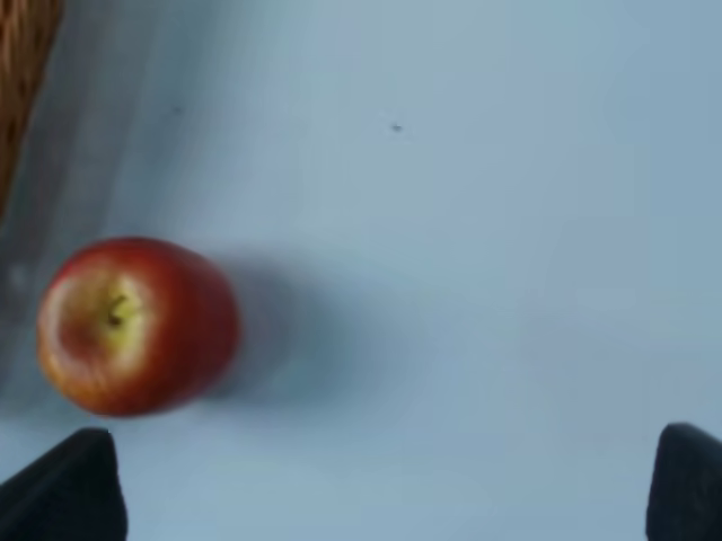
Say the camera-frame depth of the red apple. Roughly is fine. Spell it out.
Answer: Two hundred seventy-one millimetres
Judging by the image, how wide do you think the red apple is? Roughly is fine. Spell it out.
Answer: Eighty-four millimetres
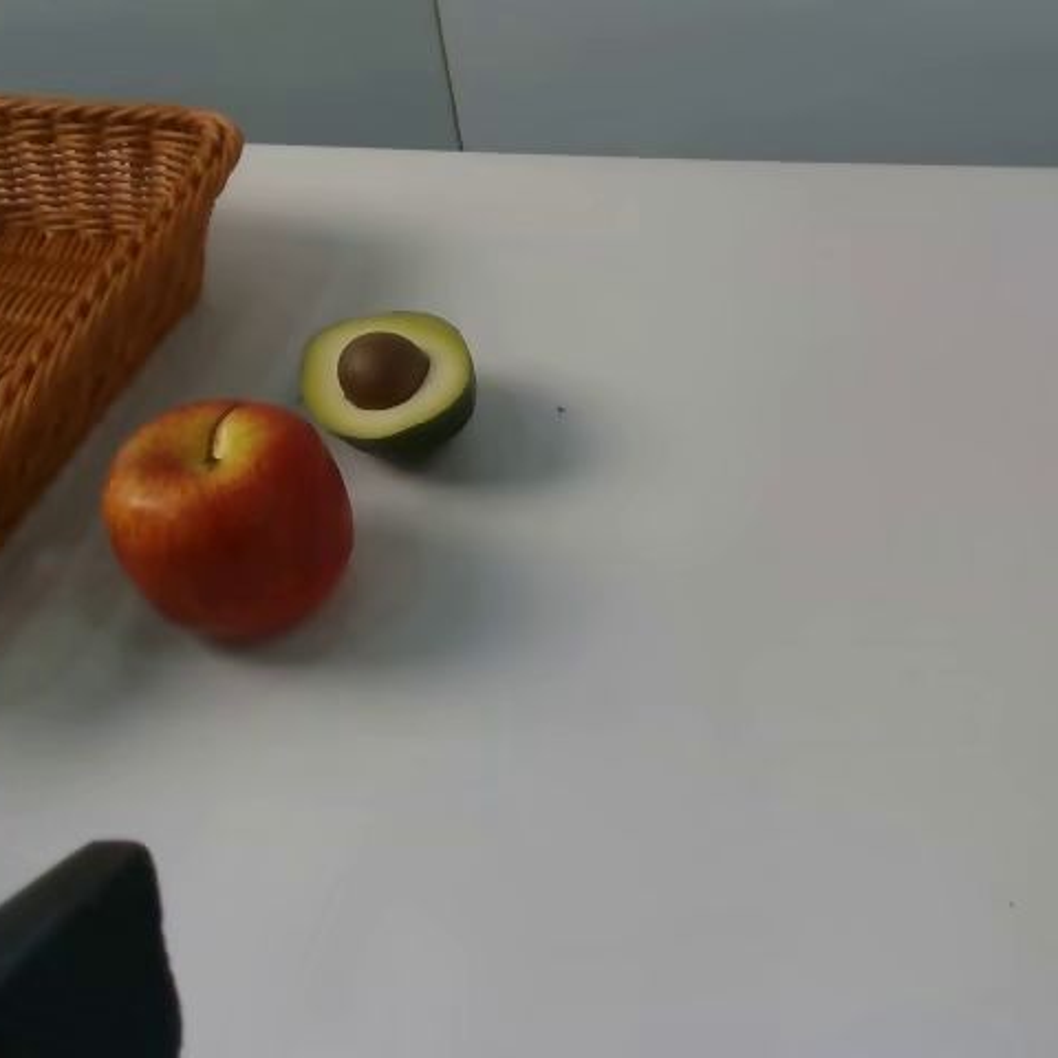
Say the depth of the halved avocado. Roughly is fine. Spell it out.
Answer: Four hundred ninety-eight millimetres
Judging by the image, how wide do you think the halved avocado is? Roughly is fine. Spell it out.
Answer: Sixty-nine millimetres
